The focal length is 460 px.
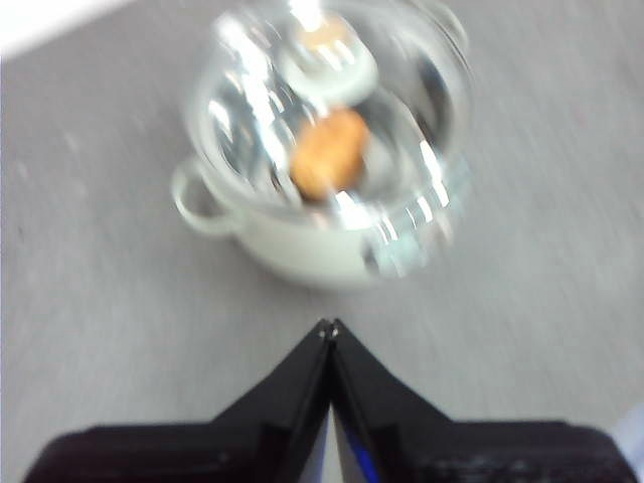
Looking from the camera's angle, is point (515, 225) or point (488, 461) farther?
point (515, 225)

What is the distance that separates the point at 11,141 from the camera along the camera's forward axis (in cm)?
57.2

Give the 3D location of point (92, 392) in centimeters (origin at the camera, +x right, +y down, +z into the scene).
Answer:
(-22.3, 14.2, 43.2)

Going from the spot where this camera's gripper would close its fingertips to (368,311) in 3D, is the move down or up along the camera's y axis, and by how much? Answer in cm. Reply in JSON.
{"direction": "down", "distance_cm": 3.9}

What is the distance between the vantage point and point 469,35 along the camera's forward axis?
0.595m

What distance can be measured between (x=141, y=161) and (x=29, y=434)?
0.305 m

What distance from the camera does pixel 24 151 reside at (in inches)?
22.21

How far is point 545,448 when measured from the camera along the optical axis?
0.173 feet

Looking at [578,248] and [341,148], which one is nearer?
[341,148]

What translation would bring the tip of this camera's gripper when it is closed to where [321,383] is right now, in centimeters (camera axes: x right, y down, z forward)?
(-0.3, 0.3, -1.9)

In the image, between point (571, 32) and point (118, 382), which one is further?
point (571, 32)

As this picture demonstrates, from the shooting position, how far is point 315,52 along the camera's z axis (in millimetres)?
328

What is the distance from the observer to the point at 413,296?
0.455 metres

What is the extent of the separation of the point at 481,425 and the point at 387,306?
15.71 inches

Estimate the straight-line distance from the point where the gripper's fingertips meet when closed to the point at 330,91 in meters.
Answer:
0.260

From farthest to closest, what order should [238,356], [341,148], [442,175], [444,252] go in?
[444,252] → [238,356] → [341,148] → [442,175]

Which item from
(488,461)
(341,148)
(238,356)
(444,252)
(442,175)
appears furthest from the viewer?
(444,252)

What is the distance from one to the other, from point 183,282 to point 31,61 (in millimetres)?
420

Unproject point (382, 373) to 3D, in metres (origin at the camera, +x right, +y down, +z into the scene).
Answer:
(0.011, 0.028, 0.097)

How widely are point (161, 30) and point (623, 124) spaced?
1.980 ft

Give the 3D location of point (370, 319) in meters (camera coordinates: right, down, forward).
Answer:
(0.040, 0.076, 0.447)

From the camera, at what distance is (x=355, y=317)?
1.474ft

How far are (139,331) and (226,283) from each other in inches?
3.78

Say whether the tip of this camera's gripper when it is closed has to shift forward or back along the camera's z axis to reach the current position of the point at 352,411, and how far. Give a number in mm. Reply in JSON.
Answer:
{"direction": "back", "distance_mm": 37}

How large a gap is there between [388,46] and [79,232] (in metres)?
0.383

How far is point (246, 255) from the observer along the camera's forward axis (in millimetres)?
485

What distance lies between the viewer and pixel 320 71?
33.4 cm
